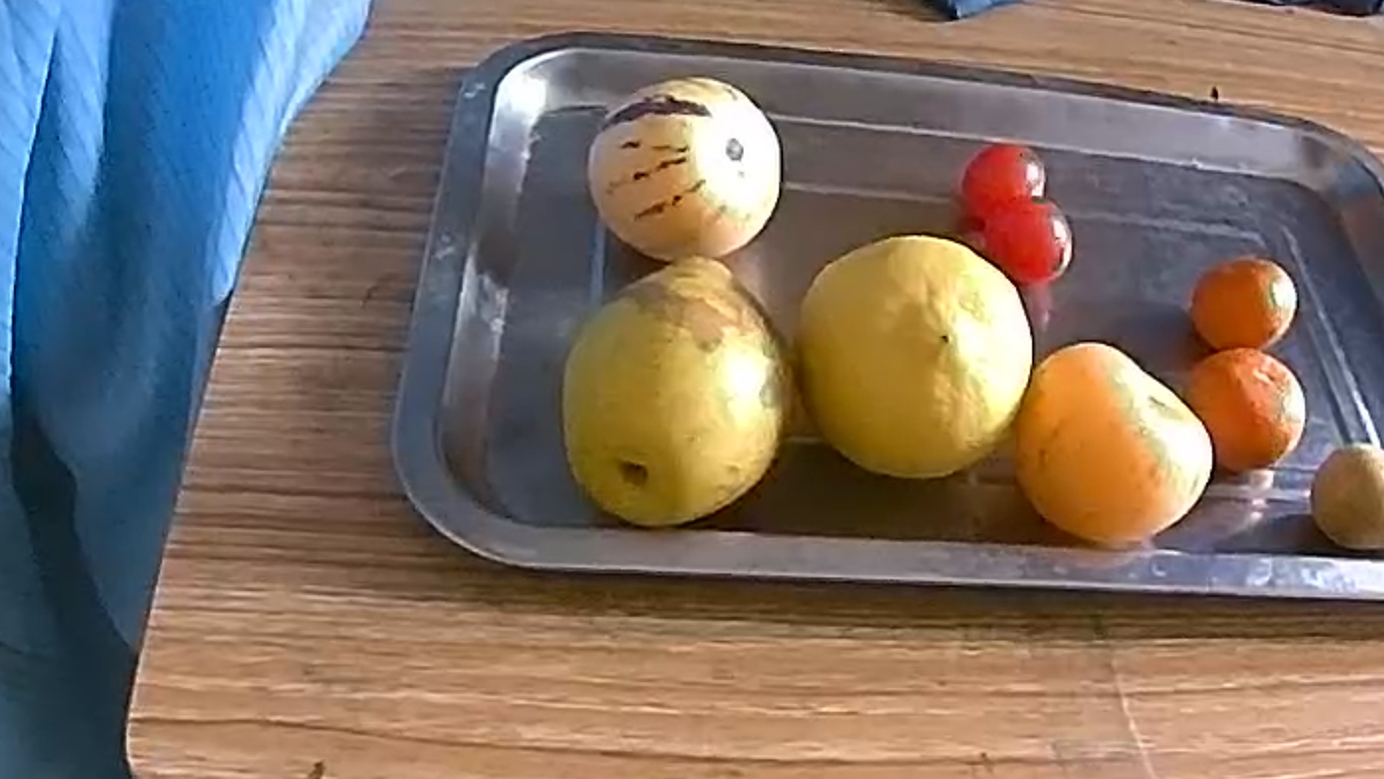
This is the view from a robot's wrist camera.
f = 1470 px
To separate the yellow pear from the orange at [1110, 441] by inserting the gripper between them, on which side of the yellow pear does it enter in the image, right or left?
right
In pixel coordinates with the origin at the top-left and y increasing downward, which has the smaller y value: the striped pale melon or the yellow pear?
the striped pale melon
